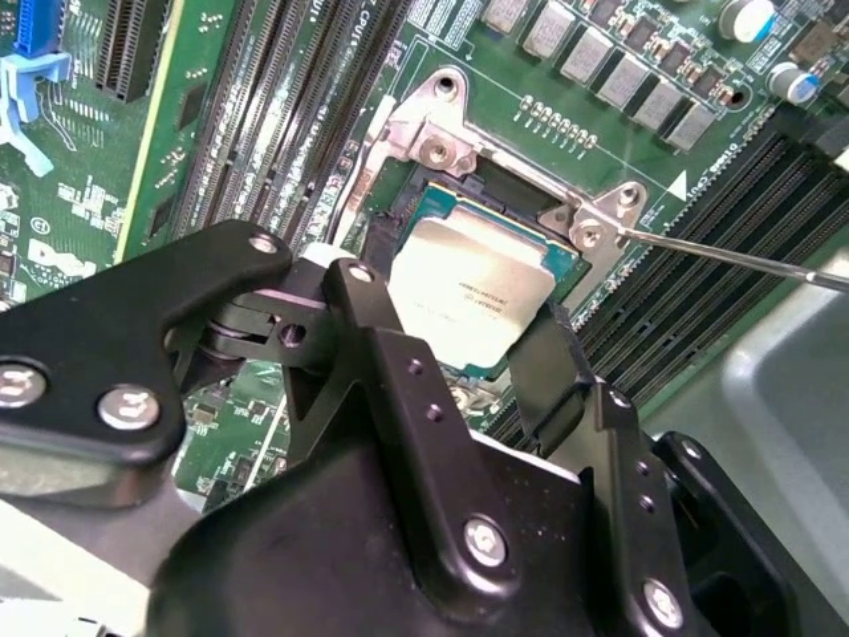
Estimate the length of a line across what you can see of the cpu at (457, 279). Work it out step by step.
Real size ≈ 4.3 cm
Edges: (398, 250), (532, 317)
Size in the image = √((532 - 398)² + (317 - 250)²) = 150 px
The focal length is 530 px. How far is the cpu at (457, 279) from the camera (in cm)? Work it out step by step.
Depth = focal length × real size / size in the image = 530 × 4.3 / 150 = 15.2 cm
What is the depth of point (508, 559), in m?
0.063
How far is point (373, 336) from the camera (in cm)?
9.0
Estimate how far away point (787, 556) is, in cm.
9.5
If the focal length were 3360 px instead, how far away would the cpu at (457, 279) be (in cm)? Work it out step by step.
Depth = focal length × real size / size in the image = 3360 × 4.3 / 150 = 96.3 cm
